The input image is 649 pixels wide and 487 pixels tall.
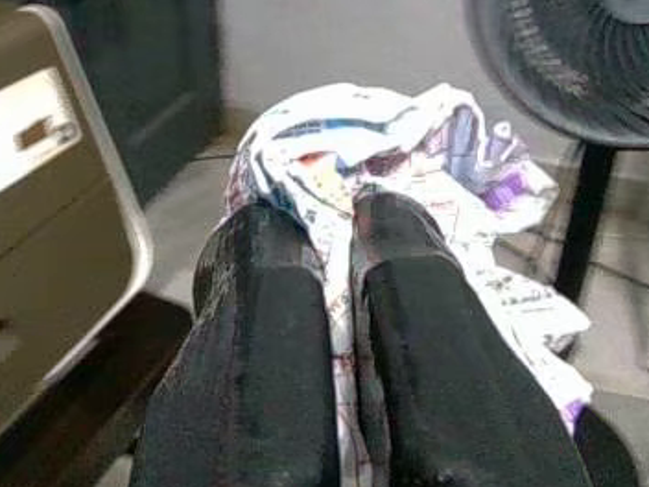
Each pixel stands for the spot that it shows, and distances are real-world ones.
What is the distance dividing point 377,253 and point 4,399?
0.396 meters

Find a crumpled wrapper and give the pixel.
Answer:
[402, 179]

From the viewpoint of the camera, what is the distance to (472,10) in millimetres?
600

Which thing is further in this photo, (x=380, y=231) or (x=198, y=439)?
(x=380, y=231)

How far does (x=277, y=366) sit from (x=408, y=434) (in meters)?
0.012

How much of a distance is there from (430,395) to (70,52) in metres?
0.438

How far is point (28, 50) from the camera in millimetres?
420

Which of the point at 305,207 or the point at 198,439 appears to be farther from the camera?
the point at 305,207

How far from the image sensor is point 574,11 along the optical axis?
58.4 cm

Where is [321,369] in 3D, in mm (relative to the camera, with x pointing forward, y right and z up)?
(66, 0, -11)

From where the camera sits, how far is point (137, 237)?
511 mm

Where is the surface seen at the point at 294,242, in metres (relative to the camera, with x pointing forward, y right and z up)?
(0.083, -0.003, 0.000)

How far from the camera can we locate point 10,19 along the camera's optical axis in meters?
0.423

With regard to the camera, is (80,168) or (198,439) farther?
(80,168)

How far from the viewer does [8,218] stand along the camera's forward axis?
40.8cm

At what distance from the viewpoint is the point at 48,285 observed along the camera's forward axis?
0.438 m

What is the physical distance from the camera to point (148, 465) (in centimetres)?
6.2

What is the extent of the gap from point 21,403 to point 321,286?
404mm
